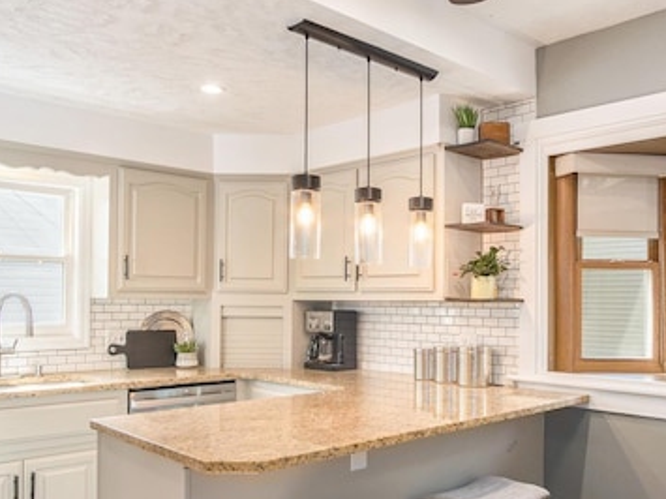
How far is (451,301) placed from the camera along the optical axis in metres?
3.26

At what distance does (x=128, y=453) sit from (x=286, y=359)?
222cm

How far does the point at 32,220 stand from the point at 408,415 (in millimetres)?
2936

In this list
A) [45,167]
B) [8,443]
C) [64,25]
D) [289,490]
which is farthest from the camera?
[45,167]

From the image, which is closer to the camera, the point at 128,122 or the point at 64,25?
the point at 64,25

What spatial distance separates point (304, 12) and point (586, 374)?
208 cm

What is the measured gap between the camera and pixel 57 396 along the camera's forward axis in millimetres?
3474

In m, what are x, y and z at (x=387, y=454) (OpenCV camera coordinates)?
(0.20, 0.76, 2.29)

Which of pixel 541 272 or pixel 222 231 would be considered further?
pixel 222 231

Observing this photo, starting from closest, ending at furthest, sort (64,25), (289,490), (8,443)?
(289,490) < (64,25) < (8,443)

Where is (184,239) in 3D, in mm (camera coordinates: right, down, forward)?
(-948, -54, 4380)

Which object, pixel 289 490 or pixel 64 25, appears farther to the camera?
pixel 64 25

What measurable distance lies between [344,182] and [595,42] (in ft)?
5.57

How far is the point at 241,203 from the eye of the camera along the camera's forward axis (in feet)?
14.7

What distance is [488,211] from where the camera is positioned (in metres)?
3.22

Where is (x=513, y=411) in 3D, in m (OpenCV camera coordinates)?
(0.72, 0.65, 2.42)

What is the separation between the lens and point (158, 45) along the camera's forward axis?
3.00 m

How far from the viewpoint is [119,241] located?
164 inches

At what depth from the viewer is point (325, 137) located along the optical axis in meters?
4.19

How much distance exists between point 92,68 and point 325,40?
129cm

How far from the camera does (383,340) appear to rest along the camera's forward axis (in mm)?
4134

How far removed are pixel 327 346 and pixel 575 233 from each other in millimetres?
1872

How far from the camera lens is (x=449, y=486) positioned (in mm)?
2496
